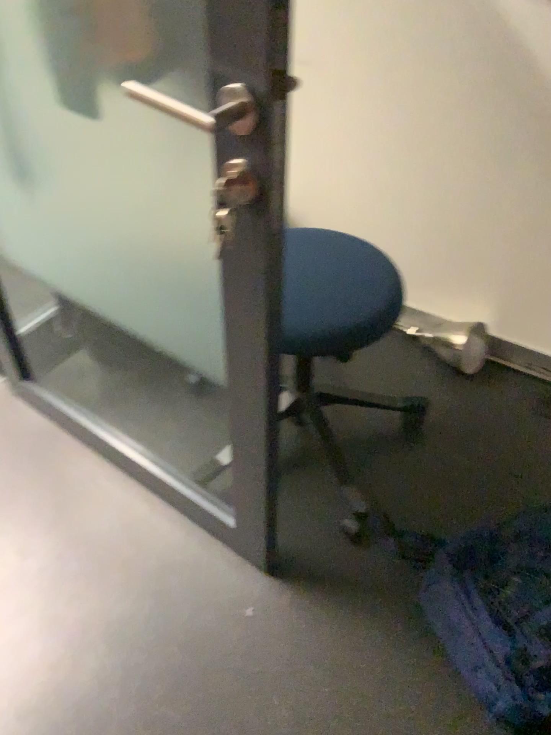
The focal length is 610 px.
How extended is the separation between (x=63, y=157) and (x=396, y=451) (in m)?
1.07

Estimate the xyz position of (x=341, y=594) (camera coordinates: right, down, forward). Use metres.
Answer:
(0.15, 0.51, 1.34)

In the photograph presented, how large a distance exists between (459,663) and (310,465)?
590 millimetres

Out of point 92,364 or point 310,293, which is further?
point 92,364

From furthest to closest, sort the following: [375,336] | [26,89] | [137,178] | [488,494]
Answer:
1. [488,494]
2. [375,336]
3. [26,89]
4. [137,178]

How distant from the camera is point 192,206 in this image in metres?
0.88

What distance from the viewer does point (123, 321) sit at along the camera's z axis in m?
1.23

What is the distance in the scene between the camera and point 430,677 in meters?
1.21

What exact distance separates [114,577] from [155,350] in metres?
0.70

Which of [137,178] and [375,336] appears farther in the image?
[375,336]

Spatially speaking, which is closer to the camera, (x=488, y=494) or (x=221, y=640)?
(x=221, y=640)

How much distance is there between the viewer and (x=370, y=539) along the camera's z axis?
4.68ft

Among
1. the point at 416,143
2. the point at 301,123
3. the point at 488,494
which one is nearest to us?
the point at 488,494

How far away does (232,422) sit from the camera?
1.11 meters

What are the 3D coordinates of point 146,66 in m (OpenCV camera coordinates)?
(-0.17, -0.39, 0.81)

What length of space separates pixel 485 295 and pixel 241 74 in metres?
1.26

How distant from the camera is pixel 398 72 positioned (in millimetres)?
1563

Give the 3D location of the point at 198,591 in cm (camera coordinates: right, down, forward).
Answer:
(-17, 50, 133)

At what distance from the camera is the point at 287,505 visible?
151cm

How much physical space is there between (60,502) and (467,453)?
1045mm

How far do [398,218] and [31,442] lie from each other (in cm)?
121

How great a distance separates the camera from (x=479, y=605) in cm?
115

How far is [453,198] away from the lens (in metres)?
1.68
